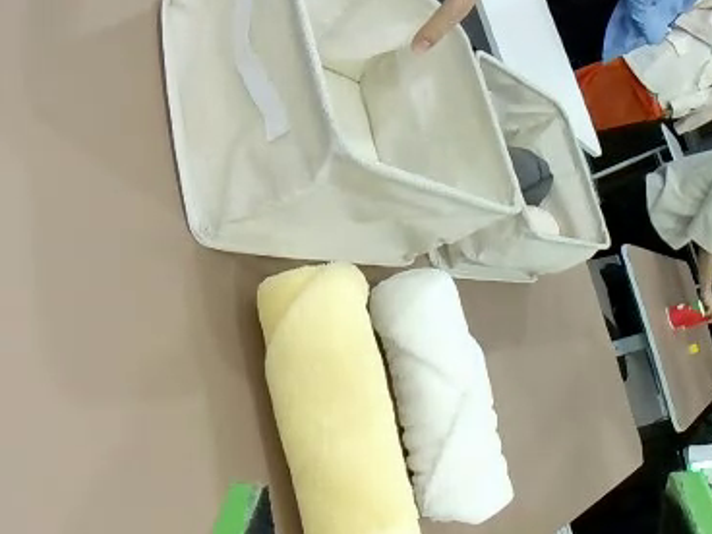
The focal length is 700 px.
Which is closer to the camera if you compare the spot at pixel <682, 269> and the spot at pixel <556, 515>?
spot at pixel <556, 515>
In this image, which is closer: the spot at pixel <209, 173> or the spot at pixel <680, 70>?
spot at pixel <209, 173>
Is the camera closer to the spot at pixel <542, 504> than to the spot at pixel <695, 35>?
Yes.
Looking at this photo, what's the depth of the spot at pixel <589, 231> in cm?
89.5
